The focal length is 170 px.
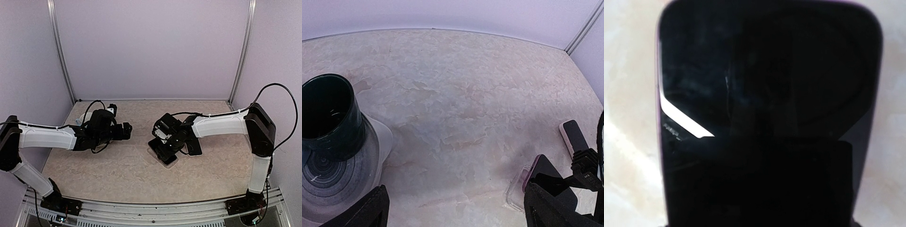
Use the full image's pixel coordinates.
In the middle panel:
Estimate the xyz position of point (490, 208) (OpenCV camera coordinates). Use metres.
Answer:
(0.055, 0.139, 0.214)

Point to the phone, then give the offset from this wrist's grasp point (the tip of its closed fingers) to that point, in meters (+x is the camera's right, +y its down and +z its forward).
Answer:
[542,171], offset (0.129, 0.033, 0.115)

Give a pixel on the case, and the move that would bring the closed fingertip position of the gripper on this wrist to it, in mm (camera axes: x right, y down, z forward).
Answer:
(515,190), offset (99, 72, 143)

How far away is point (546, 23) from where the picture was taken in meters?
0.50

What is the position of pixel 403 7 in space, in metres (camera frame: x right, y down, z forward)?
(-0.133, -0.284, 0.370)

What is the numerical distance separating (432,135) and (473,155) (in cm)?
7.2

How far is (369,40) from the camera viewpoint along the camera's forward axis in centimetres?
34.4

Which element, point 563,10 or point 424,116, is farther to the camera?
point 563,10

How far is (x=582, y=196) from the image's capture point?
0.825ft

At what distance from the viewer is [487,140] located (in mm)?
275

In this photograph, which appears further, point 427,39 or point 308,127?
point 427,39

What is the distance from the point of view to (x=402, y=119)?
0.26 metres

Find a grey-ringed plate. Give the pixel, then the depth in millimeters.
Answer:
[330, 189], 165 millimeters

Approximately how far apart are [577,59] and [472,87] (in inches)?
26.14

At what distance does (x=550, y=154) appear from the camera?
0.949 ft

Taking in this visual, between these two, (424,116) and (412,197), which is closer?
(412,197)

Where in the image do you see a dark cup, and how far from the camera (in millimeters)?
(328,118), 194 millimeters

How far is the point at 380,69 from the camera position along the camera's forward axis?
30.3 centimetres

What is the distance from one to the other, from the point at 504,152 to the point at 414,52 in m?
0.28

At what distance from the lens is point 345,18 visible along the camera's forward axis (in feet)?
1.11

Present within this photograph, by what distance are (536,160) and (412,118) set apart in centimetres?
20.4
